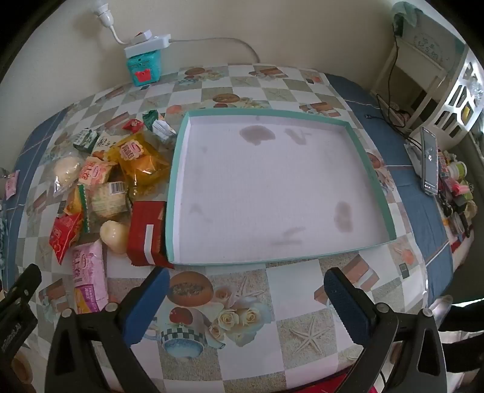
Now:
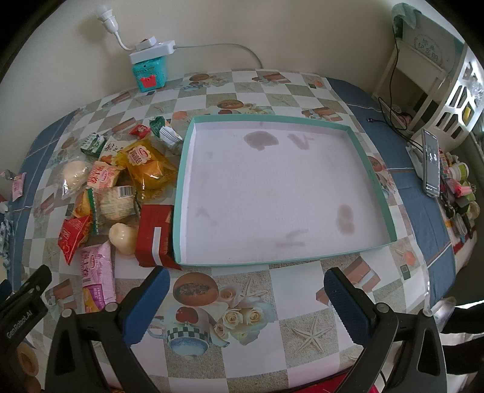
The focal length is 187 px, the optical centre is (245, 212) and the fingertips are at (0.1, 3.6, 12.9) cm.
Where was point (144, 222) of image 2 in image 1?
[136, 219]
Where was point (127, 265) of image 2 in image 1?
[119, 264]
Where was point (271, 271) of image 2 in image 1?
[267, 270]
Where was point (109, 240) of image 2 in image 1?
[100, 239]
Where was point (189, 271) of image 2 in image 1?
[183, 270]
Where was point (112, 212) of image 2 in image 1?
[104, 209]
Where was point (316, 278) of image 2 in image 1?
[315, 277]
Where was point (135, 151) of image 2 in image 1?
[127, 146]
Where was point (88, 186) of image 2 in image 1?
[79, 182]
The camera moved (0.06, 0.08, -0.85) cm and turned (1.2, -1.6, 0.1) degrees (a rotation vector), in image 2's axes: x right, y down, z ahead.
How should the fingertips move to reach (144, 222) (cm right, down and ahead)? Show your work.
Same point in image 1: (136, 219)
Lens distortion: too large to triangulate
Depth by eye ≈ 19.3 cm
Right of the camera ≈ -11.6 cm
Down from the camera ≈ 1.1 cm
From the fingertips = (right, down, depth) - fingertips = (-11.6, 1.1, 19.3) - (0.1, 3.6, 12.9) = (-11.7, -2.5, 6.4) cm
If I closed now, would that point be between the fingertips? no
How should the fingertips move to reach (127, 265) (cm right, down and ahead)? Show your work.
Same point in image 1: (119, 264)
Lens distortion: too large to triangulate
Depth by eye ≈ 19.4 cm
Right of the camera ≈ -14.8 cm
Down from the camera ≈ 6.6 cm
From the fingertips = (right, down, depth) - fingertips = (-14.8, 6.6, 19.4) - (0.1, 3.6, 12.9) = (-14.9, 3.0, 6.5) cm
If I closed now, would that point be between the fingertips? no
